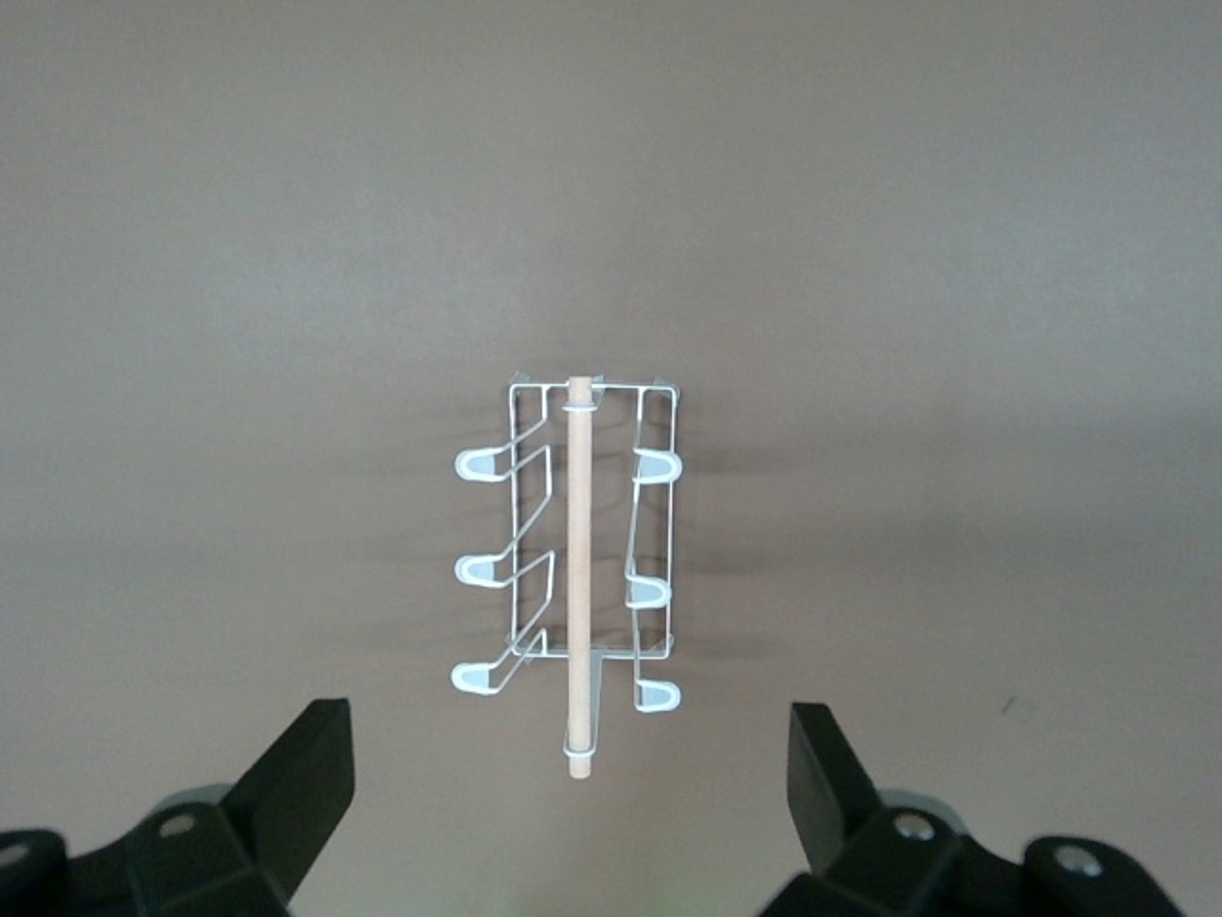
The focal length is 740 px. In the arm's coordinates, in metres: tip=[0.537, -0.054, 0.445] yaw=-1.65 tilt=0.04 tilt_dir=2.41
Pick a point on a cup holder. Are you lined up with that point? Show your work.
Cup holder: at (573, 575)
Spot straight below the gripper: (618, 476)
Gap right in the picture ≈ -0.023 m
Gap up in the picture ≈ -0.035 m
Picture right, in the arm's axes = (cos(yaw), sin(yaw)) = (cos(-1.65), sin(-1.65)) = (-0.079, -0.997)
Picture up, in the arm's axes = (-sin(yaw), cos(yaw)) = (0.997, -0.079)
Move = gap right × picture right + gap up × picture up = -0.023 × (-0.079, -0.997) + (-0.035) × (0.997, -0.079) = (-0.033, 0.026) m
New position = tip + move = (0.537, -0.054) + (-0.033, 0.026) = (0.504, -0.028) m
Distance to move = √((-0.033)² + 0.026²) = 0.042 m
Lined up (within 0.02 m)? 0.042 ≥ 0.02, so no
